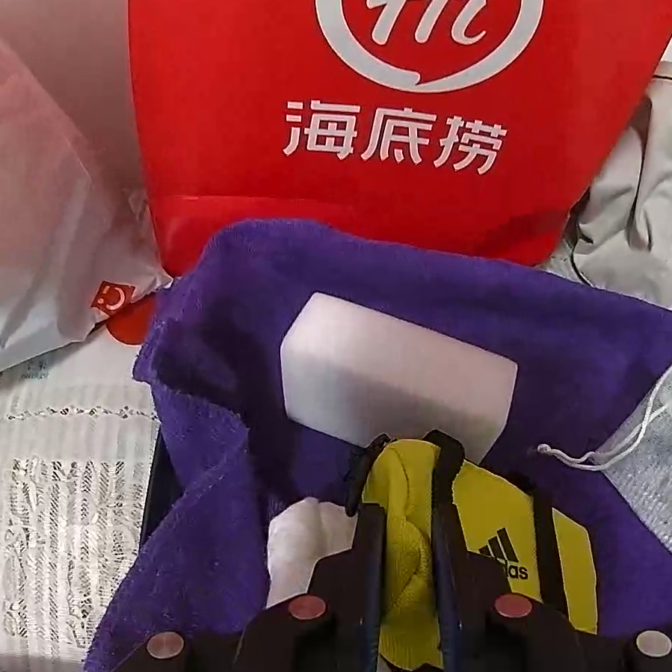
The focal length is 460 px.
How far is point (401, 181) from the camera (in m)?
0.195
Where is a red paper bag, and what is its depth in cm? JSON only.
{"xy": [414, 69], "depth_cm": 14.6}
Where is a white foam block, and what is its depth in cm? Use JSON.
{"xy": [399, 368], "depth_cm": 15.3}
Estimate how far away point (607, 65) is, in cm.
14.8
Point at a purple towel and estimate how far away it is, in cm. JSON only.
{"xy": [563, 346], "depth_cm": 25.2}
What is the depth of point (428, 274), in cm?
22.1
